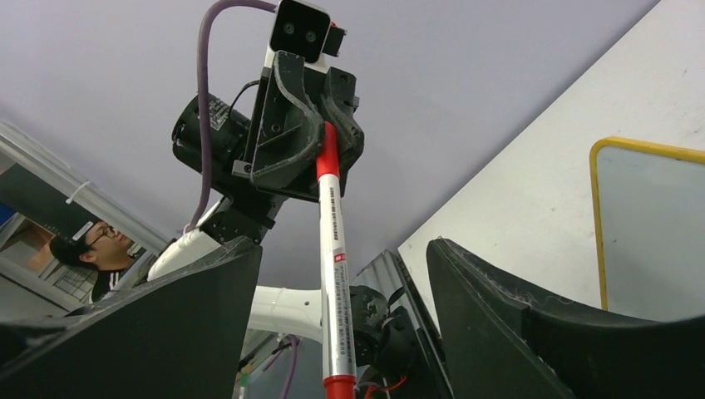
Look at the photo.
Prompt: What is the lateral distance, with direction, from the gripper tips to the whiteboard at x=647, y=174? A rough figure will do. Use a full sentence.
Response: To line the gripper up with the whiteboard at x=647, y=174, it needs to move 19 centimetres right.

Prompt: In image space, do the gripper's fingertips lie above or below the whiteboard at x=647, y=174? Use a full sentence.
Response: The gripper's fingertips appear below the whiteboard at x=647, y=174 in the image.

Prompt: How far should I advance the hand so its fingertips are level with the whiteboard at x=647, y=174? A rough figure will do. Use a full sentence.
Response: The along-axis distance from the fingertips to the whiteboard at x=647, y=174 works out to 7 centimetres.

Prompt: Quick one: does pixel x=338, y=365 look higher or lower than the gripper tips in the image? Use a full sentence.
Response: Pixel x=338, y=365 is lower in the image.

